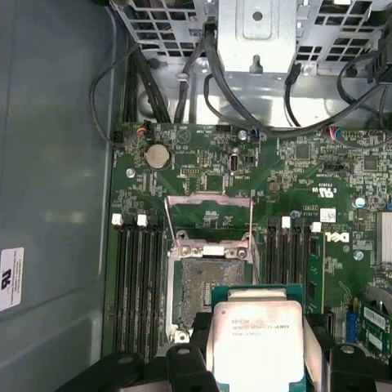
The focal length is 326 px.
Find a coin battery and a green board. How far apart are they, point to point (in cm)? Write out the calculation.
Coin battery: pixel (156, 156), depth ≈ 27.2 cm
Green board: pixel (356, 175), depth ≈ 27.5 cm
Offset in the image plane ≈ 17.0 cm
Depth offset = 27.5 - 27.2 = 0.3 cm
Distance = sqrt(offset in the image plane^2 + depth offset^2) = sqrt(17.0^2 + 0.3^2) = 17.0 cm
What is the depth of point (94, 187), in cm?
25.1
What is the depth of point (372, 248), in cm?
27.0
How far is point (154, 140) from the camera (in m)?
0.28
